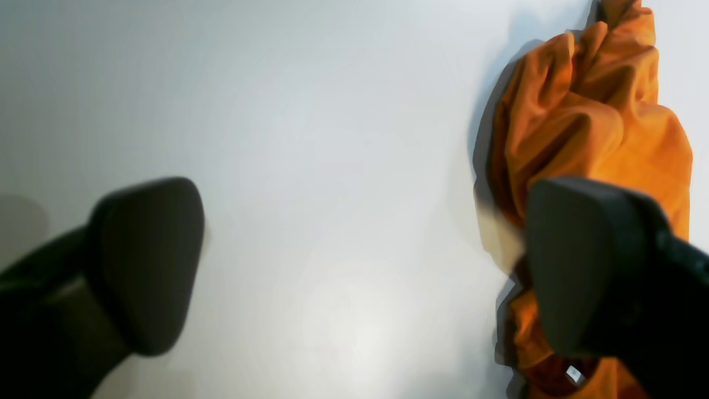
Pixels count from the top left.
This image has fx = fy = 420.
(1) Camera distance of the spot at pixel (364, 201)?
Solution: 259 millimetres
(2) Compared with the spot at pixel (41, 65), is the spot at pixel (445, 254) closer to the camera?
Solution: No
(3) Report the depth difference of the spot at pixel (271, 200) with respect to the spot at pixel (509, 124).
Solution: -73 millimetres
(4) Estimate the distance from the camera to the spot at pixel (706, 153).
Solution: 499 millimetres
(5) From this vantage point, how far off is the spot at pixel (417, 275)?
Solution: 281 millimetres
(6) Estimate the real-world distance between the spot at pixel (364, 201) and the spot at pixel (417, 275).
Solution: 67 millimetres
